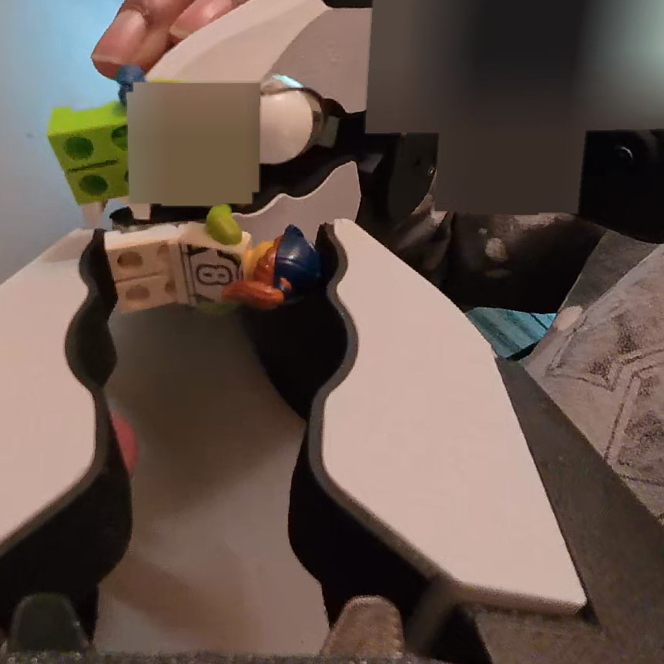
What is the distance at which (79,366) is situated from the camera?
89mm

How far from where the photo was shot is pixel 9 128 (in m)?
0.241

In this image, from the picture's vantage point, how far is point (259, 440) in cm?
26.4

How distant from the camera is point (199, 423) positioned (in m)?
0.241

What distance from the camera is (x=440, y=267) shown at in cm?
42.0

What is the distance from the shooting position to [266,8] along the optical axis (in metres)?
0.129

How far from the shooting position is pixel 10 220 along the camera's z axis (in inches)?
8.47

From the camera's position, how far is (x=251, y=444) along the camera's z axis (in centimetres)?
25.9

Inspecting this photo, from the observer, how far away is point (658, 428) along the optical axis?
11.37 inches
